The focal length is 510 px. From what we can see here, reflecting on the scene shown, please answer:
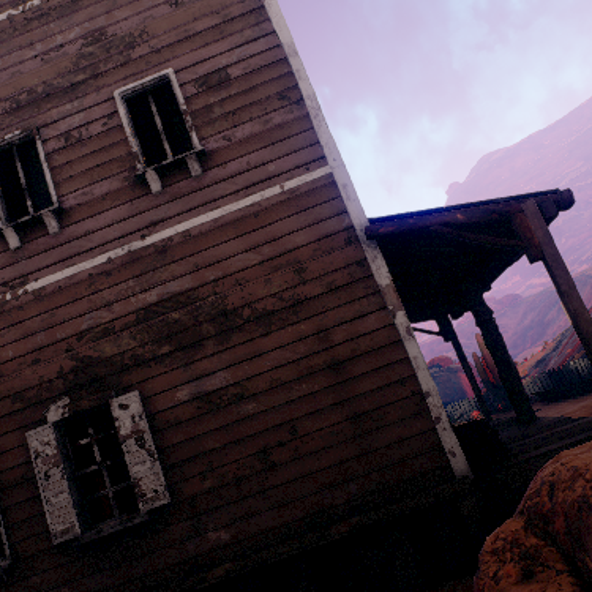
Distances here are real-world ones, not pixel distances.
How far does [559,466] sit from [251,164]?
5065 mm

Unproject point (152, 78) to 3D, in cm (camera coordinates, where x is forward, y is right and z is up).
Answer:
(707, -190, 286)

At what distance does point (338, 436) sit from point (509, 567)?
3.18m

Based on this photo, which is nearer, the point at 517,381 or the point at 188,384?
the point at 188,384

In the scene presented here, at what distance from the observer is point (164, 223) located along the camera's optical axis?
660cm

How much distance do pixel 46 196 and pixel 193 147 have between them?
7.03 ft

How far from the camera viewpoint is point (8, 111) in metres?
7.30

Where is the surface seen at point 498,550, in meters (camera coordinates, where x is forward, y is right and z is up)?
(2.68, 1.13, -1.42)

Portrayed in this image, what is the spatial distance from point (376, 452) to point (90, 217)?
468 cm

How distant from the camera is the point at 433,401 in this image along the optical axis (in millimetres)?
5592

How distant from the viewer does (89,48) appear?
735cm

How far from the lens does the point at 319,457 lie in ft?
18.5

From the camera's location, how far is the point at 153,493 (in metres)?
5.73

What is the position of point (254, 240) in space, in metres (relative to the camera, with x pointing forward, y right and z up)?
(6.37, -0.50, 0.66)

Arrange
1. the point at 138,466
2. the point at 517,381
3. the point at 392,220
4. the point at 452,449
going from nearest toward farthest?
the point at 452,449
the point at 138,466
the point at 392,220
the point at 517,381

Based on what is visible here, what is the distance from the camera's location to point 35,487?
599 cm

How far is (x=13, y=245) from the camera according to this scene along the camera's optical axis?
6.75 meters

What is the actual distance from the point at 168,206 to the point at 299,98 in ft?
7.14

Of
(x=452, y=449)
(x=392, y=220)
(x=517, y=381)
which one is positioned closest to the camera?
(x=452, y=449)

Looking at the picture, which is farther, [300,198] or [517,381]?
[517,381]

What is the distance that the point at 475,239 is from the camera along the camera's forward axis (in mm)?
5873

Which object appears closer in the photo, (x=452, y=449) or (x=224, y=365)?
(x=452, y=449)

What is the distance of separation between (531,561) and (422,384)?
315 cm
